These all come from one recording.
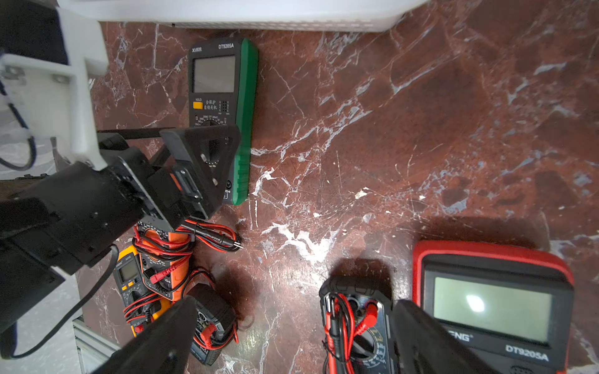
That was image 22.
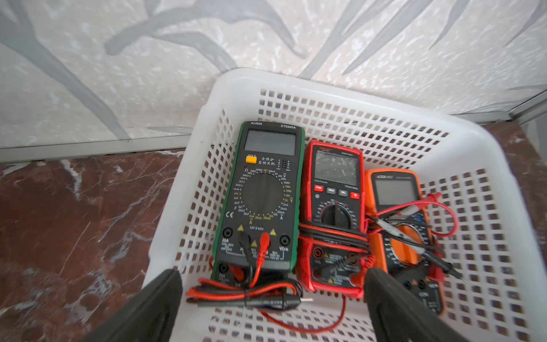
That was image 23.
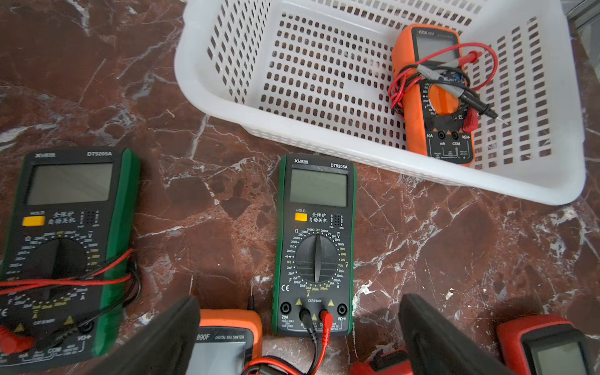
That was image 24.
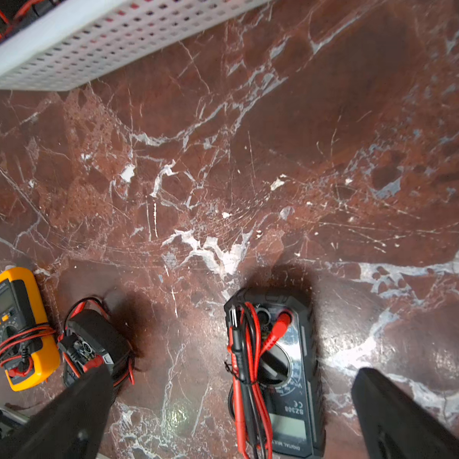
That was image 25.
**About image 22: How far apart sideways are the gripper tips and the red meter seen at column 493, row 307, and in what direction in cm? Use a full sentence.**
The sideways correction needed to align the end effector with the red meter seen at column 493, row 307 is 13.8cm right.

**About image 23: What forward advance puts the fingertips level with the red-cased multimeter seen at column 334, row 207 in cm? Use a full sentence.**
For the fingertips to be even with the red-cased multimeter seen at column 334, row 207, the arm must advance 12.3cm.

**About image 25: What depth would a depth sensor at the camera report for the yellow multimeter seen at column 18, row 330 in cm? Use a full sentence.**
The range from the camera to the yellow multimeter seen at column 18, row 330 is 32.9cm.

